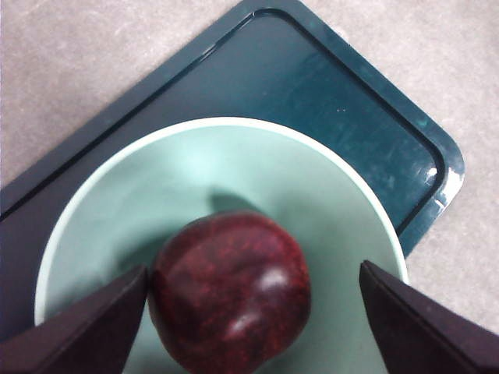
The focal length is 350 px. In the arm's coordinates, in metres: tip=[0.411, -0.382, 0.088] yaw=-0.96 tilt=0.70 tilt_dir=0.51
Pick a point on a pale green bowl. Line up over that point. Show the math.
Pale green bowl: pixel (198, 167)
Where the gripper would land: (258, 272)
Gap right in the image ≈ -0.024 m
Gap up in the image ≈ 0.044 m
Image right, in the arm's axes = (cos(yaw), sin(yaw)) = (cos(-0.96), sin(-0.96)) = (0.574, -0.819)
Image up, in the arm's axes = (-sin(yaw), cos(yaw)) = (0.819, 0.574)
Move = gap right · image right + gap up · image up = -0.024 · (0.574, -0.819) + 0.044 · (0.819, 0.574) = (0.022, 0.045) m
Goal = tip + move = (0.411, -0.382) + (0.022, 0.045) = (0.433, -0.337) m
Length of the move = √(0.022² + 0.045²) = 0.050 m
Lined up already (within 0.02 m)? 0.050 ≥ 0.02, so no
